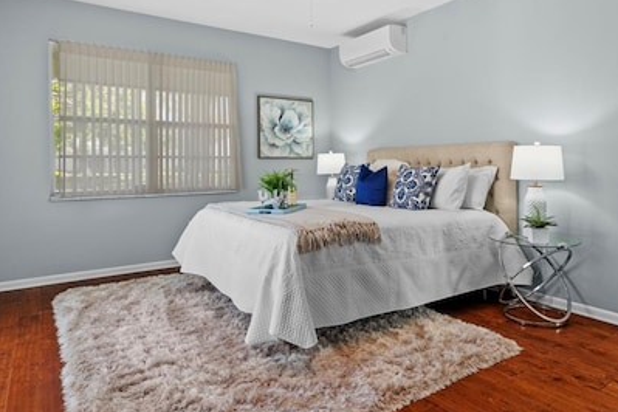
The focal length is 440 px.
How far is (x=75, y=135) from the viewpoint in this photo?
4551mm

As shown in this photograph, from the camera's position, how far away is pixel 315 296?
266 centimetres

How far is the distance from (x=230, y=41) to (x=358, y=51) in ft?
4.99

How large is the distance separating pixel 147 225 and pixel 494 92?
3.75 meters

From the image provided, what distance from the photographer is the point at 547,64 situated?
3197 mm

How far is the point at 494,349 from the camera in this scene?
2.55 meters

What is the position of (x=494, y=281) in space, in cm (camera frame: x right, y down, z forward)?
(148, 59, 337)

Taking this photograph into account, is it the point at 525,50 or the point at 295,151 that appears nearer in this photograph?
the point at 525,50

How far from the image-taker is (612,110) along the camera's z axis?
9.16 feet

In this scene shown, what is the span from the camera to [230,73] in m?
5.21

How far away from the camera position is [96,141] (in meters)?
4.63

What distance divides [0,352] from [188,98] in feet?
9.56

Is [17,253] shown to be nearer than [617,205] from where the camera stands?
No

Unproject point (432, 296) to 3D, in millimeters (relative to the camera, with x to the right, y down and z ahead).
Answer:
(896, 640, 3096)

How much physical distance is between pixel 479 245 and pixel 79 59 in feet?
13.4

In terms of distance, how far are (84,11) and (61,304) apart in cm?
277

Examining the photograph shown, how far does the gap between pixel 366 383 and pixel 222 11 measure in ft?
12.8

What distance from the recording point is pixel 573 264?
3117 millimetres

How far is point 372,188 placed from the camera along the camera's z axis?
13.3 ft

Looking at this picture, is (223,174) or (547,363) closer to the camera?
(547,363)

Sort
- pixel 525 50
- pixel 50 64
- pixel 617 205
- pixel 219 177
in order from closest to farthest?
pixel 617 205, pixel 525 50, pixel 50 64, pixel 219 177

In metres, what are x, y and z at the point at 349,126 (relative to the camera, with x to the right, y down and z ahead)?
(0.55, -1.06, 5.71)

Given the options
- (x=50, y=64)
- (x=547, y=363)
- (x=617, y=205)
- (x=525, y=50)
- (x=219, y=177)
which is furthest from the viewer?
(x=219, y=177)
